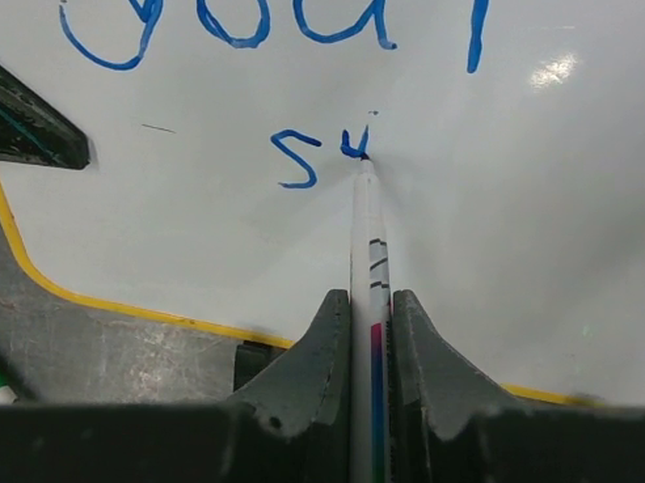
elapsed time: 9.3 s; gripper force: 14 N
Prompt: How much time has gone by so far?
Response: 9.3 seconds

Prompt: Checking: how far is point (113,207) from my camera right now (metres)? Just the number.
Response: 0.221

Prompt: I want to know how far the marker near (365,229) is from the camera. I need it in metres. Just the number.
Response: 0.153

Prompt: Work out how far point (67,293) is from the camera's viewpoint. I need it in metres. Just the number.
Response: 0.265

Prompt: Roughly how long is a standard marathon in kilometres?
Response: A standard marathon is about 42.2 kilometres long.

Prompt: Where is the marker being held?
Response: It is between the two dark fingers of the gripper, with its tip against the whiteboard.

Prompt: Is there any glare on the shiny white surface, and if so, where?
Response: Yes, a bright spot near the upper right.

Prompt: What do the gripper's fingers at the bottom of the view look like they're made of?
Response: They look like dark plastic or rubber.

